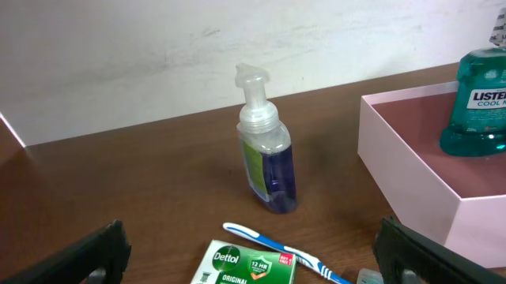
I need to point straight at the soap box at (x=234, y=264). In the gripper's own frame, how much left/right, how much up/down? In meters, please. Left 0.017 m / down 0.132 m.
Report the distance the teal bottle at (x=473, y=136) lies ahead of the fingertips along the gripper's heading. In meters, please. Around 0.223 m.
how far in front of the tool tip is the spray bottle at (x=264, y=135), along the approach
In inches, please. Around 6.5 in.
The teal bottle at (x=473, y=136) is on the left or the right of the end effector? Right.
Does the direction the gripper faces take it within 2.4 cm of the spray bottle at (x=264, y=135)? No.
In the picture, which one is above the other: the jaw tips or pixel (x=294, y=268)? The jaw tips.
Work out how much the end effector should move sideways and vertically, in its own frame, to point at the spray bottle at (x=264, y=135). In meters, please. Right 0.011 m / down 0.035 m.
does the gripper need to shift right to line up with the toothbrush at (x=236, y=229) No.
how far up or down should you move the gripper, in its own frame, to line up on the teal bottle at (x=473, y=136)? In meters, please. Down 0.063 m.
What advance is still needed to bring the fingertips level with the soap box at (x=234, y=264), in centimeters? Around 9.1 cm.
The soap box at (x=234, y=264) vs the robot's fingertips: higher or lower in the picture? Lower.
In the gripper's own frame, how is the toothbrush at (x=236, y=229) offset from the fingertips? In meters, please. Left 0.020 m / down 0.148 m / forward 0.151 m.
